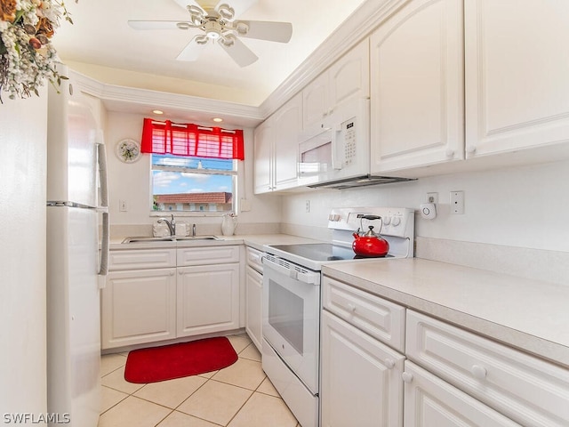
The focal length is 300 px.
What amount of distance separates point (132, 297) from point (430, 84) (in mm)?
2472

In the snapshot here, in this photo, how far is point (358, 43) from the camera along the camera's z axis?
166 centimetres

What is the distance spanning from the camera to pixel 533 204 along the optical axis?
117cm

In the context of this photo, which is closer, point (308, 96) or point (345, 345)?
point (345, 345)

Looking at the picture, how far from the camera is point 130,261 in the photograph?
236 cm

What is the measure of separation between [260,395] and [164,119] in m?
2.62

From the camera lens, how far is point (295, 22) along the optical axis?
2070mm

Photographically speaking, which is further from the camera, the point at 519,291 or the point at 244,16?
the point at 244,16

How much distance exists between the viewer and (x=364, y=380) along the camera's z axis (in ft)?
3.74

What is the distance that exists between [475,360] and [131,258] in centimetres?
235

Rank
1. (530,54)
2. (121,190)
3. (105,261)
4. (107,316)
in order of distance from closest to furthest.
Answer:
(530,54)
(105,261)
(107,316)
(121,190)

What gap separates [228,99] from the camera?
3.17 meters

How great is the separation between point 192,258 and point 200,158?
1.20 m

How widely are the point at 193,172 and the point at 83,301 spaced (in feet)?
7.09

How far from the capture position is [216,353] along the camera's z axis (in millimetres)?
2385

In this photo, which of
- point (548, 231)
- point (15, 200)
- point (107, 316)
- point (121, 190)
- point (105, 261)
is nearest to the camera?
point (15, 200)

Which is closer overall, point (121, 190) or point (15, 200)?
point (15, 200)

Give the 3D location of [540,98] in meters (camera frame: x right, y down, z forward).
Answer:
(0.77, -0.35, 0.89)

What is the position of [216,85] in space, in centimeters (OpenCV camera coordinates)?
(-72, -135, 312)

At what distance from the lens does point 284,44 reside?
2.33m

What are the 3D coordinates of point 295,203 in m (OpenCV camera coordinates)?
(0.12, -0.11, 3.15)

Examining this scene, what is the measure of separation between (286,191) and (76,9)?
6.61 feet

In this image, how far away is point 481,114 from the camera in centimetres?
106
